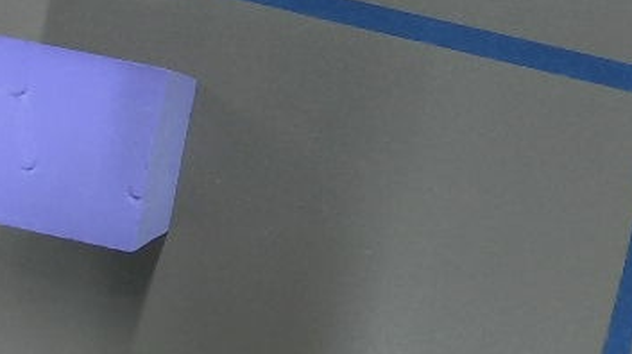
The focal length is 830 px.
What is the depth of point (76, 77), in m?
0.268
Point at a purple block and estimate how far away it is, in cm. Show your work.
Location: (77, 134)
Edges: (57, 235), (94, 56)
Apparent size = sqrt((94 - 57)**2 + (235 - 56)**2) = 183 px
Actual size ~ 5.9 cm
Distance from the camera = focal length * actual size / apparent size = 830 * 5.9 / 183 = 26.8 cm
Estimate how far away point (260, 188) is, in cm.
32.1
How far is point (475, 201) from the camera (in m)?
0.313
